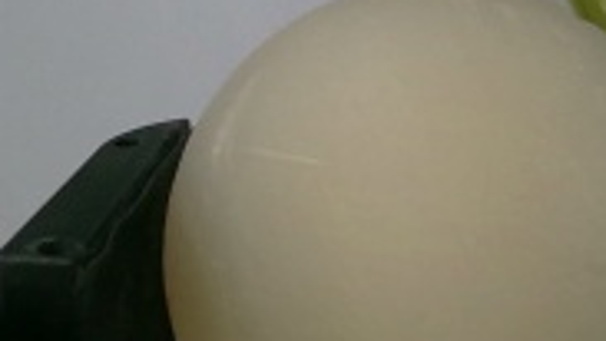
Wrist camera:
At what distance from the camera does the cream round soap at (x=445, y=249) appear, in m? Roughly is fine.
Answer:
Approximately 0.07 meters.
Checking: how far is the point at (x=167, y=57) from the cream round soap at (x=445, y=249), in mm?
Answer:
Approximately 134 millimeters.
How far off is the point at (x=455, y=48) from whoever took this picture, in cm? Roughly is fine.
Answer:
Approximately 8 centimeters.
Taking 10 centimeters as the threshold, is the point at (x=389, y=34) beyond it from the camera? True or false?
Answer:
False.
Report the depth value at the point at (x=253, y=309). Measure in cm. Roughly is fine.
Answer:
Approximately 8 centimeters.
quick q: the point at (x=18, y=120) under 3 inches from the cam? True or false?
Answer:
False.
